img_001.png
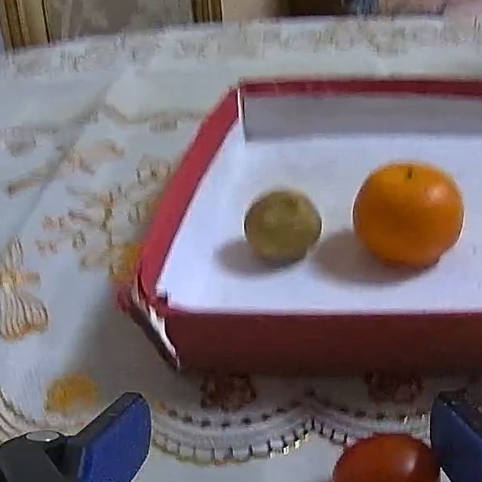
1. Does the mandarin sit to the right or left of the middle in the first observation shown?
Right.
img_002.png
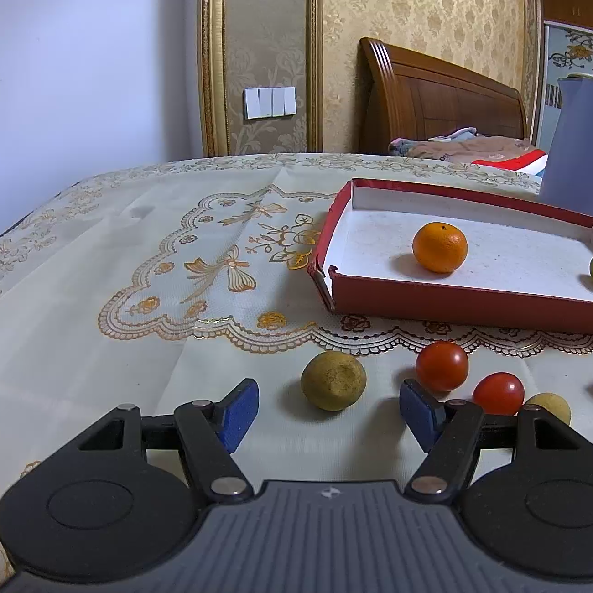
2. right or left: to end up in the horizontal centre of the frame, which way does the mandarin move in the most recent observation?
Left.
